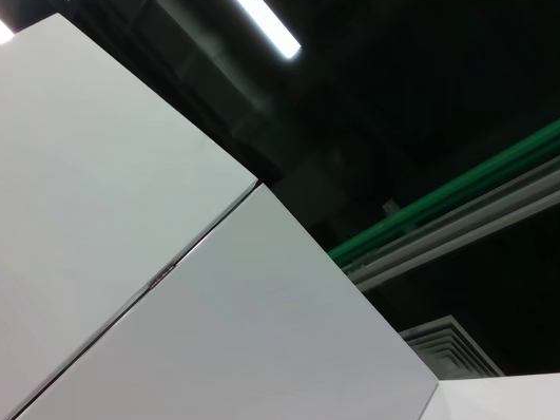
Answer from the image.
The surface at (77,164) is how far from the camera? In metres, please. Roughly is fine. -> I'd say 0.8 m.
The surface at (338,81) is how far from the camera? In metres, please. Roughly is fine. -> I'd say 3.0 m.
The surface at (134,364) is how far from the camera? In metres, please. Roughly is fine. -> I'd say 0.7 m.
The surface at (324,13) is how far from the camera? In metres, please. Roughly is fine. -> I'd say 2.8 m.
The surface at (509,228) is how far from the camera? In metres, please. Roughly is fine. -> I'd say 2.4 m.
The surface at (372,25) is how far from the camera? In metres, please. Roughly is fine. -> I'd say 2.7 m.
